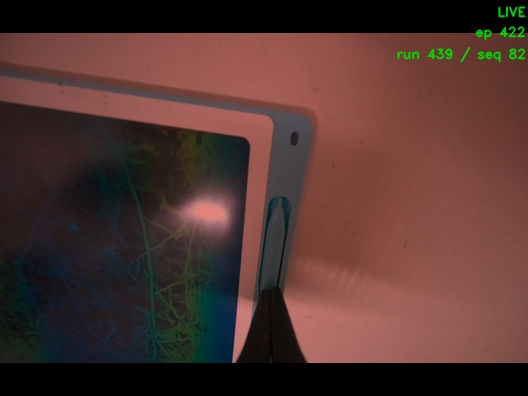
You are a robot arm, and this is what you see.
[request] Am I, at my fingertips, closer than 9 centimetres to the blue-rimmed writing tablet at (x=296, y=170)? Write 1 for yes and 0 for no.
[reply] 1
